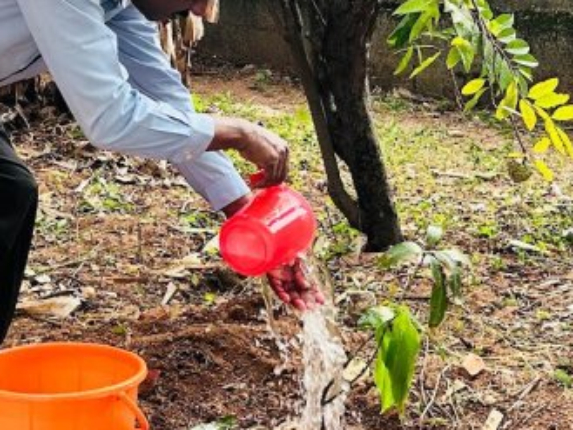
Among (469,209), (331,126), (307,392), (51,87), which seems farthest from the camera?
(51,87)

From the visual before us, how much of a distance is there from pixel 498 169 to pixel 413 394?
2.45 metres

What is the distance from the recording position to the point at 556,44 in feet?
20.6

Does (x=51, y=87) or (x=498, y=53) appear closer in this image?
(x=498, y=53)

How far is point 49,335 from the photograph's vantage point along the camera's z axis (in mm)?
3430

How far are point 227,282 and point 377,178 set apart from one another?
57cm

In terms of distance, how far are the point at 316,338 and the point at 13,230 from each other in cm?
73

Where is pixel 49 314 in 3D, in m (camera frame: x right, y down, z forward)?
(-0.68, 0.29, 3.61)

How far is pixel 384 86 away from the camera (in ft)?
23.5

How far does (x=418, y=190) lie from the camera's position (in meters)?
4.95

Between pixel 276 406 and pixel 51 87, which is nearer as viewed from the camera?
pixel 276 406

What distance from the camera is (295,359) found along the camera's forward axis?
3197mm

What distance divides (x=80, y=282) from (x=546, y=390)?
1.53 m

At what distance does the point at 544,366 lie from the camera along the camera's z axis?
10.5 feet

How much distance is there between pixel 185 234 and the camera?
436cm

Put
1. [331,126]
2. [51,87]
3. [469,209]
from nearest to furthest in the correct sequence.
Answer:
[331,126], [469,209], [51,87]

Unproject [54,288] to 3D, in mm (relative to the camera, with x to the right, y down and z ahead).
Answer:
(-709, 224, 3835)

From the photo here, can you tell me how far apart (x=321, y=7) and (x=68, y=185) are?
156 cm

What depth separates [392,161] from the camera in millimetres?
5452

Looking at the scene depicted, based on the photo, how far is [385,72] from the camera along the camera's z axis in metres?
7.15

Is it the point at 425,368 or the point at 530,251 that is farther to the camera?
the point at 530,251

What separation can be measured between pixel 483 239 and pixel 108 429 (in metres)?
2.24

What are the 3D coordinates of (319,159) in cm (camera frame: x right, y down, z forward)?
(14, -24, 533)
